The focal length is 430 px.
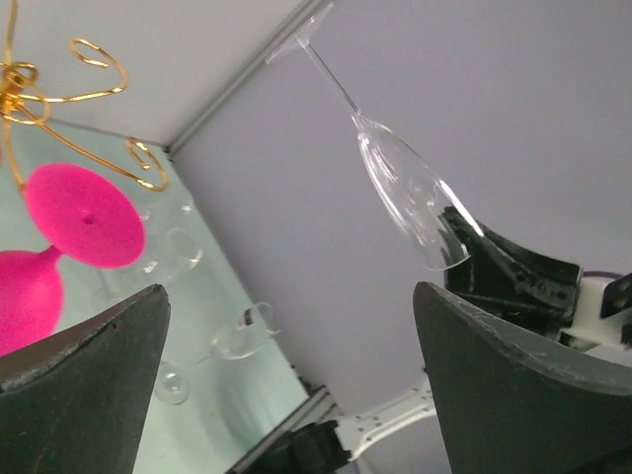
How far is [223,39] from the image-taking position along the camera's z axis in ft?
2.984

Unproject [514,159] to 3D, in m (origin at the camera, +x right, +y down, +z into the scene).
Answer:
(0.377, -0.147, 0.824)

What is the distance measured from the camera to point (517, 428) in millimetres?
81

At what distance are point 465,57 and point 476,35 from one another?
1.80 inches

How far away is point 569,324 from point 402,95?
668mm

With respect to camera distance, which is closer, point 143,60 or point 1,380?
point 1,380

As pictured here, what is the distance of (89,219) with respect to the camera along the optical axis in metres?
0.247

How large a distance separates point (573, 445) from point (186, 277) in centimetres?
82.1

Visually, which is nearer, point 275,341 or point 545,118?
point 545,118

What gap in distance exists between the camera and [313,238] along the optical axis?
0.991 metres

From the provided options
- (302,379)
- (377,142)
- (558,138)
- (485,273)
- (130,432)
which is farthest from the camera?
(302,379)

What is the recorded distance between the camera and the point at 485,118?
842 mm

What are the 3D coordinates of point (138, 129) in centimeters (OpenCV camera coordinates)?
(-42.7, -25.7, 99.7)

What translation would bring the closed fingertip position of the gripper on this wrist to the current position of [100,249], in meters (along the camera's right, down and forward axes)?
(-0.115, -0.011, 0.089)

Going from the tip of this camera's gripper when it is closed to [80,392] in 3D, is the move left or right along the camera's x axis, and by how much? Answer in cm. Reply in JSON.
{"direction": "left", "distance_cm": 3.8}

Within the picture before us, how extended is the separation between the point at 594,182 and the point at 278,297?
0.685 meters

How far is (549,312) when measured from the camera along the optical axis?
0.343 m

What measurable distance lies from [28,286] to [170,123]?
871mm

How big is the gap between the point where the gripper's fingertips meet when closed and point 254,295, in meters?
0.924

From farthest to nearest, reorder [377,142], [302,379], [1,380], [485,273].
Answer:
[302,379]
[485,273]
[377,142]
[1,380]

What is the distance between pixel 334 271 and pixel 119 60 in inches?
24.31

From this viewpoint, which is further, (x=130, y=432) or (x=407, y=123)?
(x=407, y=123)

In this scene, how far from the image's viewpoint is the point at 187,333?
744 mm

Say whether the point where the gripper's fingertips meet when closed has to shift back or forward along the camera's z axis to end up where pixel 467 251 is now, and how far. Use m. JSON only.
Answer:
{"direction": "forward", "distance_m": 0.212}

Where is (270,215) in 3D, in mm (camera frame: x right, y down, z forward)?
(-114, -52, 1033)

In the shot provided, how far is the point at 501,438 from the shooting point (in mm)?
87

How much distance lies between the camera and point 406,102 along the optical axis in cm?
90.0
